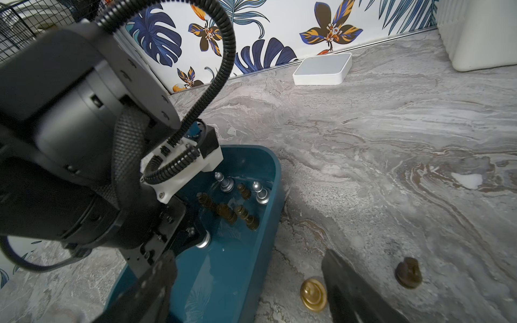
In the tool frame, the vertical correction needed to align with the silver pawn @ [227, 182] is 3.3 inches down.
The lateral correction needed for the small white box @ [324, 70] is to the right.
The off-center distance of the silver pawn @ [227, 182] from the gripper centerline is 1.7 inches left.
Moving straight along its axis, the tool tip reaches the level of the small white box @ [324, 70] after 13.7 inches.
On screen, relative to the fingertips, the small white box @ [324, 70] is higher.
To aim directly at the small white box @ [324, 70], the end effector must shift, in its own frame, up.
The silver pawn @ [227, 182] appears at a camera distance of 12.1 inches.
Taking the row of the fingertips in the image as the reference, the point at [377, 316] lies below it.
